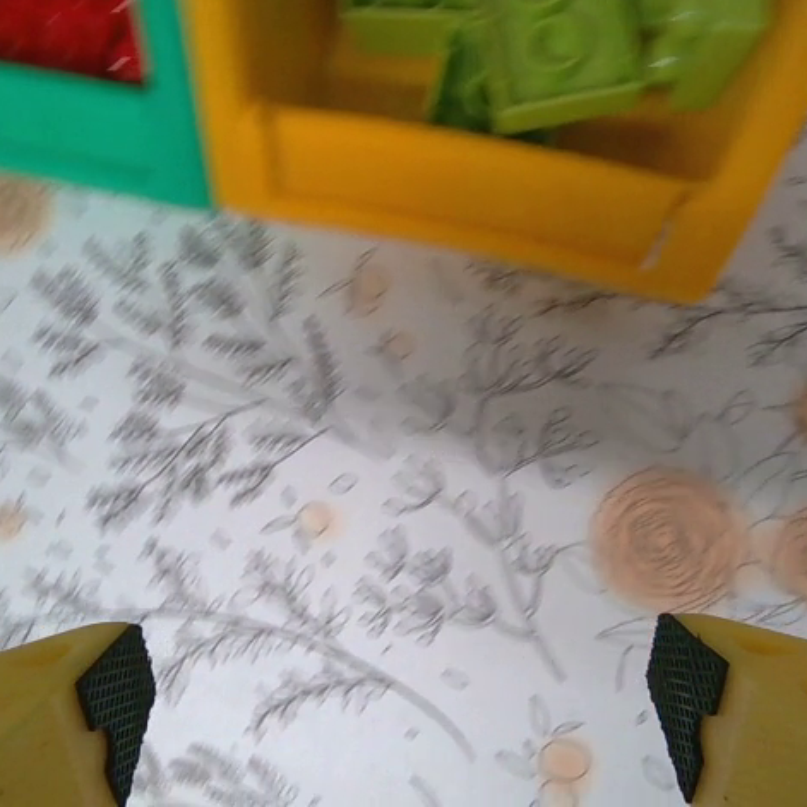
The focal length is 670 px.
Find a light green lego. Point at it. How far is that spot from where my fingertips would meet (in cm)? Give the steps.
Where the fingertips would meet: at (400, 650), depth ≈ 9.3 cm
Light green lego: at (564, 48), depth ≈ 14.8 cm
Ahead = object depth - fingertip depth = 14.8 - 9.3 = 5.5 cm
Right of the fingertips ≈ 3.7 cm
Down from the fingertips ≈ -11.3 cm
Distance = √(ahead² + right² + down²) = √(5.5² + 3.7² + (-11.3)²) = 13.1 cm
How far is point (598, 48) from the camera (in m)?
0.15
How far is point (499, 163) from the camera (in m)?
0.14
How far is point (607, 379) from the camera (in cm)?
18.2
